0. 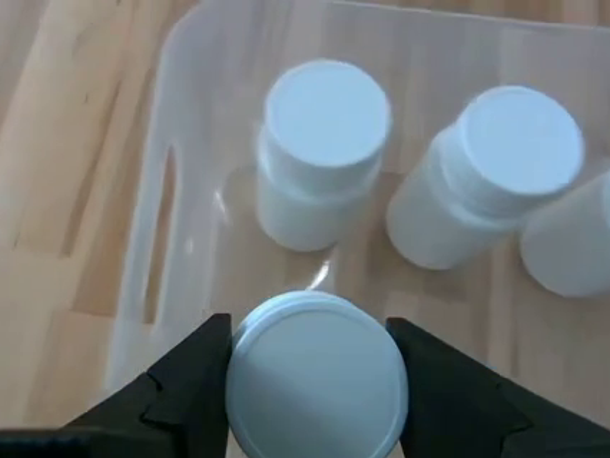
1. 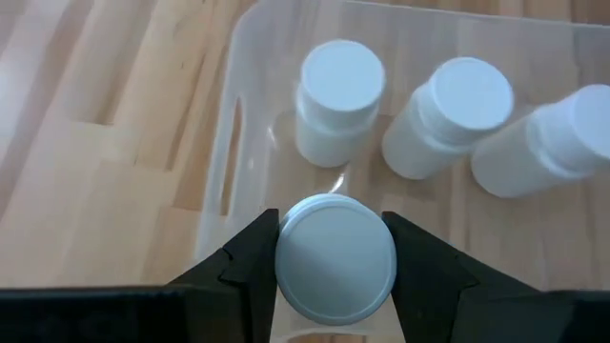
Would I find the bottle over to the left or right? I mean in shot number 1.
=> right
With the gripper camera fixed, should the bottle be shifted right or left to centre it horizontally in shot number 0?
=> left
